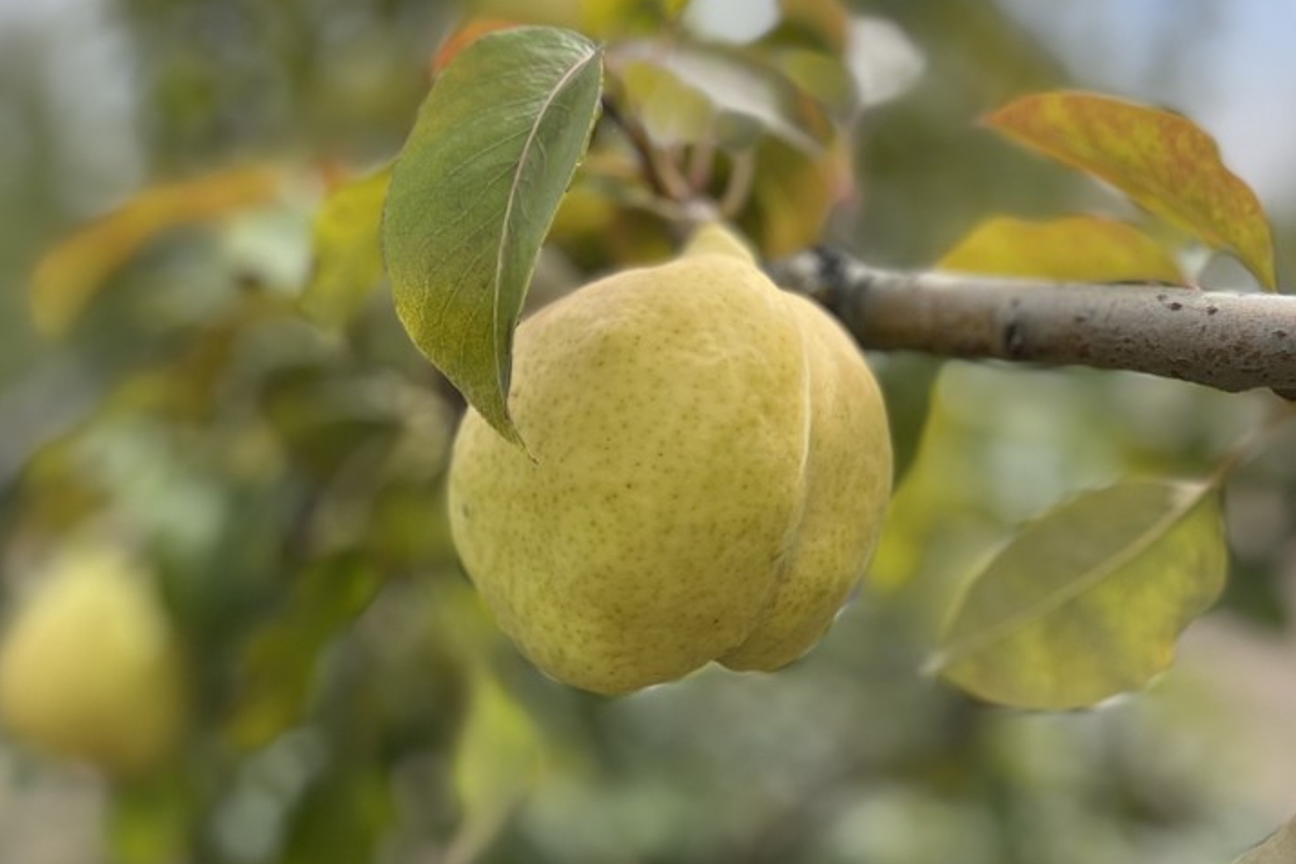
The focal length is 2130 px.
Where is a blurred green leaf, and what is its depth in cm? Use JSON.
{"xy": [487, 196], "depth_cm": 33.5}
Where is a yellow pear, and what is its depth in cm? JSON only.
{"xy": [674, 476], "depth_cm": 36.9}
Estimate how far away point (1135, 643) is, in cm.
41.8
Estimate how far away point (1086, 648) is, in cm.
41.9
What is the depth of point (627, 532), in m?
0.366
